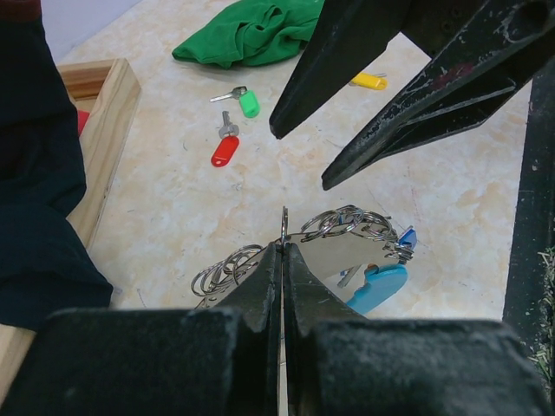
Operator: Reading the objects left to right like words in a sentence, does the green key at pixel column 247, row 100 come after or before the yellow-capped key at pixel column 365, row 80?
Robot: before
Operator: For the yellow-capped key at pixel column 365, row 80 to come late in a sideways sweep across the picture, which side should the sweep start on, right or left?
Robot: left
